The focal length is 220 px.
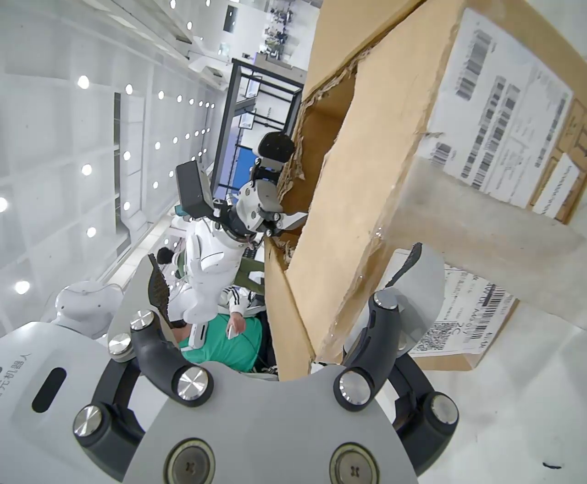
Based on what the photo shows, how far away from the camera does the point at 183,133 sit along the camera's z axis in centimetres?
603.1

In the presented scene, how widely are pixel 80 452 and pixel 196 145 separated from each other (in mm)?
7061

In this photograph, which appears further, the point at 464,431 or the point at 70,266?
the point at 70,266

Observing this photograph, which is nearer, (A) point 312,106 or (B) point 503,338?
(B) point 503,338

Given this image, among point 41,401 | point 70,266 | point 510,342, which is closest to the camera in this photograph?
point 510,342

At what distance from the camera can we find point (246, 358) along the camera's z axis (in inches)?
47.03

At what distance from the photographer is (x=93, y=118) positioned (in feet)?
11.666

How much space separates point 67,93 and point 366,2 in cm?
461.4

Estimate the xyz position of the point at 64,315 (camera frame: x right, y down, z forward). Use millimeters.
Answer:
(-464, 171, 467)

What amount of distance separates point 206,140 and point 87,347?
7.104m

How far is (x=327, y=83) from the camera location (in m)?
0.272

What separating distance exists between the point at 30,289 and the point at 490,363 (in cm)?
497.6

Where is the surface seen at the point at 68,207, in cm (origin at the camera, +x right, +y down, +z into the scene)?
(-345.0, -48.5, 354.5)

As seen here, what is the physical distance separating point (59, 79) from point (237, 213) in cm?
439.4

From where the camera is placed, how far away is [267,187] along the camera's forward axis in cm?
32.3

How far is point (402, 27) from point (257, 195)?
0.749 ft

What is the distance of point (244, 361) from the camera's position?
1196 mm

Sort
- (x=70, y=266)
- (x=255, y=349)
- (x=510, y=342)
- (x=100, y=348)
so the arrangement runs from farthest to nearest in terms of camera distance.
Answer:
(x=70, y=266) > (x=255, y=349) > (x=100, y=348) > (x=510, y=342)

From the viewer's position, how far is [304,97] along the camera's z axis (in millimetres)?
351

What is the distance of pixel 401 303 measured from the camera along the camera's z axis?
8.1 centimetres

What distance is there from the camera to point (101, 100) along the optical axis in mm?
3600

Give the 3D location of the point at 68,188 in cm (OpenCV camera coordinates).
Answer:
(-336.9, -78.4, 345.2)

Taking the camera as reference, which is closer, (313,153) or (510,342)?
(510,342)
